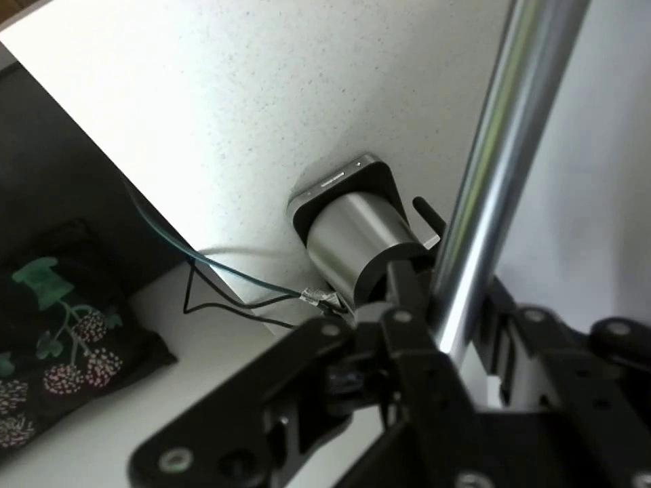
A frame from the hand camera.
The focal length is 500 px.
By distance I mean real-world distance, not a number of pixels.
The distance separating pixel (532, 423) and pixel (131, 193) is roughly 706mm.
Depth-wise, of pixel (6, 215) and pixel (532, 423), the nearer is pixel (532, 423).
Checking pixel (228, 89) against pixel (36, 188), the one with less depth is pixel (228, 89).
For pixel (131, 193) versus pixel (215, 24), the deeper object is pixel (131, 193).
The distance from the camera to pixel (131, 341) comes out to 996mm.
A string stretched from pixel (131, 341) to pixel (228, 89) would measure 591mm.
